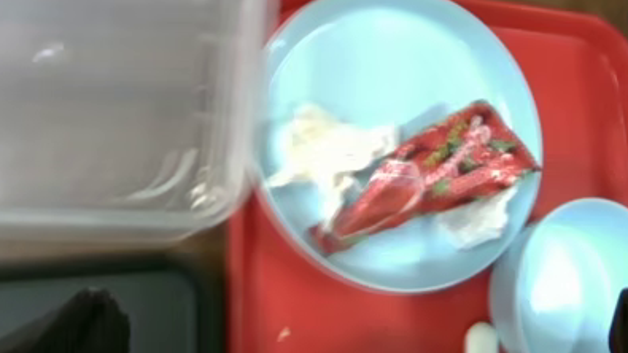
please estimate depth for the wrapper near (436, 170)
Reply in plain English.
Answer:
The range from the camera to the wrapper near (436, 170) is 29.1cm.
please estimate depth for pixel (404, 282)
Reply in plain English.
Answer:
The range from the camera to pixel (404, 282) is 29.2cm.
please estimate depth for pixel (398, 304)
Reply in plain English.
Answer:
The range from the camera to pixel (398, 304) is 30.3cm.
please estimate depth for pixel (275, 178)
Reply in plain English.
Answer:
The range from the camera to pixel (275, 178) is 28.4cm.
